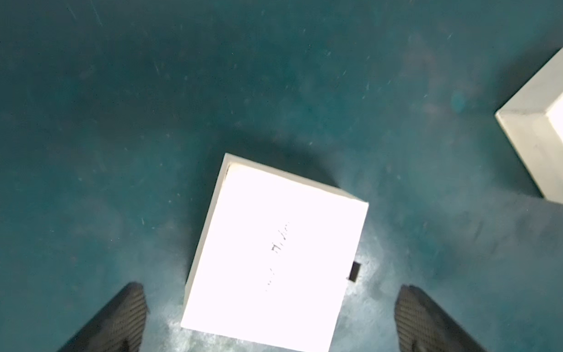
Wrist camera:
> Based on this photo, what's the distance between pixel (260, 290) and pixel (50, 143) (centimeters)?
13.0 cm
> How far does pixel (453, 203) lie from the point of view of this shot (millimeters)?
216 mm
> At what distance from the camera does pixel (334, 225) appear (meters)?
0.158 m
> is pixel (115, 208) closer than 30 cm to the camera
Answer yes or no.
yes
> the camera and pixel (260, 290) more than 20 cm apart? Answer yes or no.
no
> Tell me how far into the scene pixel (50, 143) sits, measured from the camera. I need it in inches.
6.2 in
